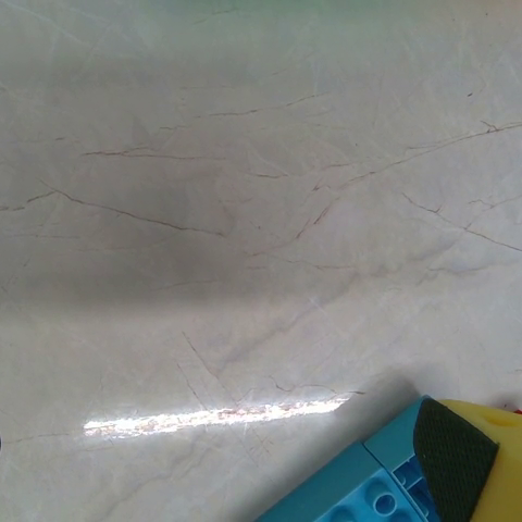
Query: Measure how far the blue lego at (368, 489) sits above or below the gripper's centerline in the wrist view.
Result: Around 6.6 centimetres down, I think.
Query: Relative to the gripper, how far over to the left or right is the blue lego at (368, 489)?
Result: About 5.8 centimetres to the right.
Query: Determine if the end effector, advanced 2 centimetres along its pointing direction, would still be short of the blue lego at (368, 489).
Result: Yep.
